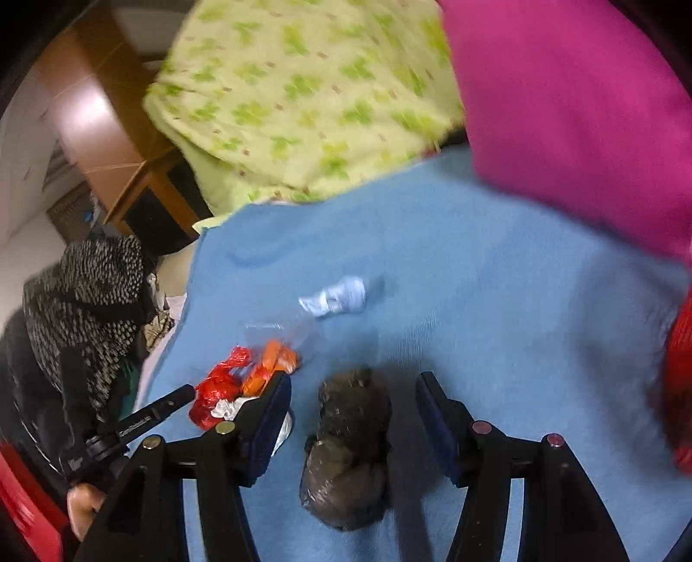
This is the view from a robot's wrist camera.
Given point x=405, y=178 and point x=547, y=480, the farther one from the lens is point x=405, y=178.
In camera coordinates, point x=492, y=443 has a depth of 7 cm.
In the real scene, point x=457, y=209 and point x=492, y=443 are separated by 34 cm, point to point.
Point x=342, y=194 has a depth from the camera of 60 cm.
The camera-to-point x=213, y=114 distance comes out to 67 cm.
